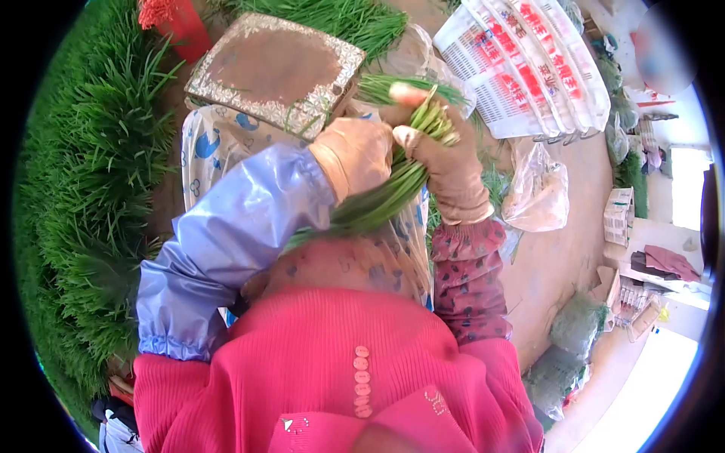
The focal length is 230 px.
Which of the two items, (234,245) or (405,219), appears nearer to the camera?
(234,245)

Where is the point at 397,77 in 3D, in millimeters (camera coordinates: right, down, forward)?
(123, -546, 753)

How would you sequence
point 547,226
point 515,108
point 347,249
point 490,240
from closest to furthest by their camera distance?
point 490,240
point 347,249
point 515,108
point 547,226

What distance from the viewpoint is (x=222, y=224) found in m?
0.175

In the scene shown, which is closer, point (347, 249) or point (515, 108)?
point (347, 249)

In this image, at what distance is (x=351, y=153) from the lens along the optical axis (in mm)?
208

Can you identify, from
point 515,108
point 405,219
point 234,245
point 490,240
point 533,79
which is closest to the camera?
point 234,245

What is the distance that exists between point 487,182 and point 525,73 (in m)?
0.509

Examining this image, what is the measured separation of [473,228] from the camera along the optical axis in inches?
9.69

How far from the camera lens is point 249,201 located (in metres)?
0.188

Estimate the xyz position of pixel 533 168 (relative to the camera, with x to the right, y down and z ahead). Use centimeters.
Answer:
(85.5, -27.0, 92.2)

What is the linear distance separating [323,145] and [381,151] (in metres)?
0.057

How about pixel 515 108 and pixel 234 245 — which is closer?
pixel 234 245

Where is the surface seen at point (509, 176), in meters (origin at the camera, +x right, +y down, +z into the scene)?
(0.705, -0.220, 0.960)

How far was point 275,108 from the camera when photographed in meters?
0.484

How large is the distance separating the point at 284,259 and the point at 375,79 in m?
0.774

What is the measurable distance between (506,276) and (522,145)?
0.700 meters

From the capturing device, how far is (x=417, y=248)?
15.69 inches

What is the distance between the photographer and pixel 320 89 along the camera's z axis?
1.663 ft

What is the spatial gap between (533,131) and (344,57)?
751 mm

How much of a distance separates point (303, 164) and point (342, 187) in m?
0.044

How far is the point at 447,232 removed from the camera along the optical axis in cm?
27.3

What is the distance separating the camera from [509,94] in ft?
2.211
